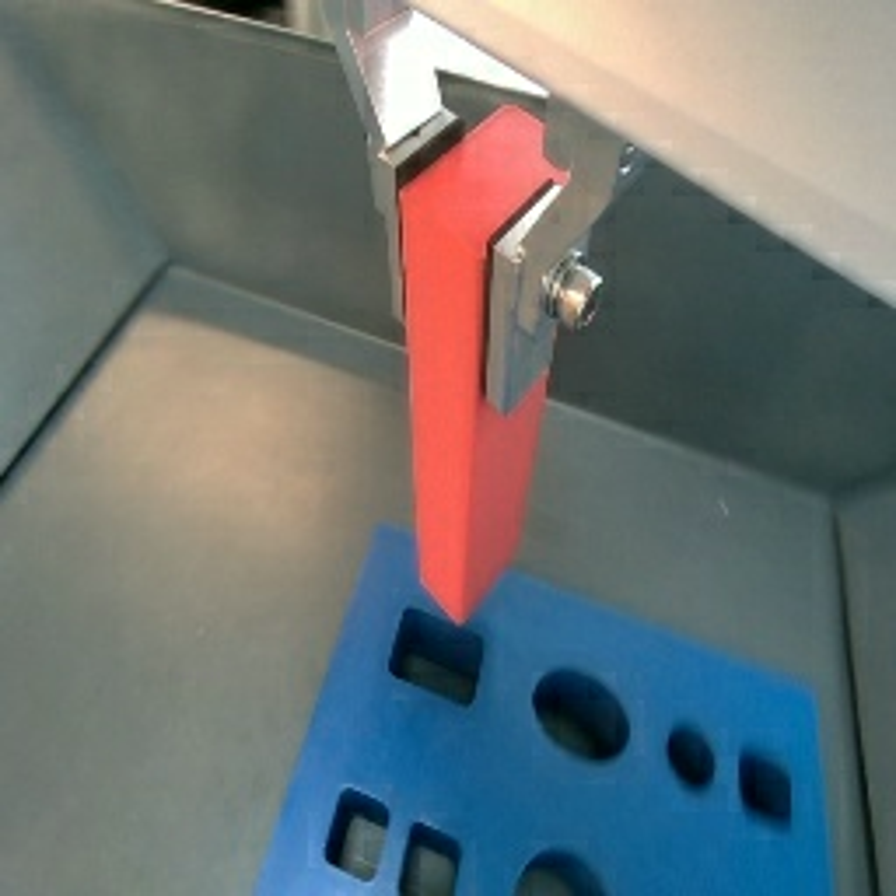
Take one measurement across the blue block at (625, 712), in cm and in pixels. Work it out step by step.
Physical size ~ 23.8 cm
Edge pixels: (316, 712), (813, 712)
Size in pixels = 813 - 316 = 497 px
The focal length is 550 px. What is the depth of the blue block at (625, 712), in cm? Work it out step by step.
Depth = focal length * physical size / size in pixels = 550 * 23.8 / 497 = 26.3 cm
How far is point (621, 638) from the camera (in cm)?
27.4
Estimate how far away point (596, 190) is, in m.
0.095
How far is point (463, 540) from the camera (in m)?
0.185
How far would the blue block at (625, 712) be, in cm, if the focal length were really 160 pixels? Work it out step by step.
Depth = focal length * physical size / size in pixels = 160 * 23.8 / 497 = 7.7 cm
